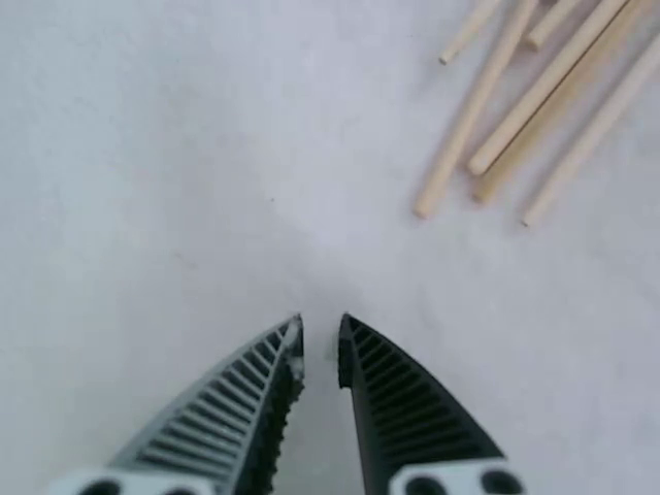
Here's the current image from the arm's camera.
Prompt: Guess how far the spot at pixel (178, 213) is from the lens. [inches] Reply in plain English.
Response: The spot at pixel (178, 213) is at a depth of 6.9 inches.

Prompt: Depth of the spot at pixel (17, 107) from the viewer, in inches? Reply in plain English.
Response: The camera sees the spot at pixel (17, 107) at a depth of 7.5 inches.

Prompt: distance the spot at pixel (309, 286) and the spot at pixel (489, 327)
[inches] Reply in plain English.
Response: The 3D distance between the spot at pixel (309, 286) and the spot at pixel (489, 327) comes to 2.4 inches.

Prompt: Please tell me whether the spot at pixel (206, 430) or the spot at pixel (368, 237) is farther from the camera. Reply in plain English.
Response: Ranking the spot at pixel (206, 430) and the spot at pixel (368, 237) by depth, the farther comes out as the spot at pixel (368, 237).

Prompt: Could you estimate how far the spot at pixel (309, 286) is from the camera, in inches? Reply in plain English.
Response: The spot at pixel (309, 286) sits 6.5 inches from the camera.

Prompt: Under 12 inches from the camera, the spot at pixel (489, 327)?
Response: Yes

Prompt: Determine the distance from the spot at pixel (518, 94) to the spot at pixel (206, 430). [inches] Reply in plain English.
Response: The distance of the spot at pixel (518, 94) from the spot at pixel (206, 430) is about 5.3 inches.

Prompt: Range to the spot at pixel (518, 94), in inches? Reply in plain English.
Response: From the lens, the spot at pixel (518, 94) is about 6.0 inches away.

